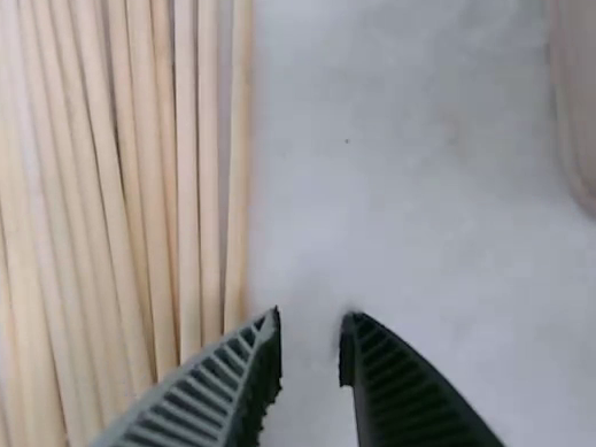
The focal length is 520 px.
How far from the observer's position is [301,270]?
0.149 meters

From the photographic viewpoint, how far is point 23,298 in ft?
0.544

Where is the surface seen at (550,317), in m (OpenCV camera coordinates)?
(0.063, 0.024, 0.129)

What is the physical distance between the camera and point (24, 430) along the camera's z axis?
6.37 inches

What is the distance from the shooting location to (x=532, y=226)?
0.132 metres

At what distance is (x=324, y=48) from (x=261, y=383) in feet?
0.320

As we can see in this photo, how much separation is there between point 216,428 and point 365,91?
10.0 cm

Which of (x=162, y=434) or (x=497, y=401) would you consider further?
(x=497, y=401)

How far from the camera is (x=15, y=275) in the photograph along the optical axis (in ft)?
0.551

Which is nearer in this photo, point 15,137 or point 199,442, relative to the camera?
point 199,442

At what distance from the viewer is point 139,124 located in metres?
0.164

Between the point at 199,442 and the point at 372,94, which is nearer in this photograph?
the point at 199,442

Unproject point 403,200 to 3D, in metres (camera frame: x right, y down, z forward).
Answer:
(0.029, -0.006, 0.143)

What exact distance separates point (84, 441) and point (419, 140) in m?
0.132

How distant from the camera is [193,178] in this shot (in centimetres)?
15.9

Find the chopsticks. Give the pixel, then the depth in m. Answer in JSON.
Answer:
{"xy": [116, 186], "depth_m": 0.163}

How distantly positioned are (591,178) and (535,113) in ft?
0.074

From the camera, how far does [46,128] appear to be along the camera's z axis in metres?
0.170
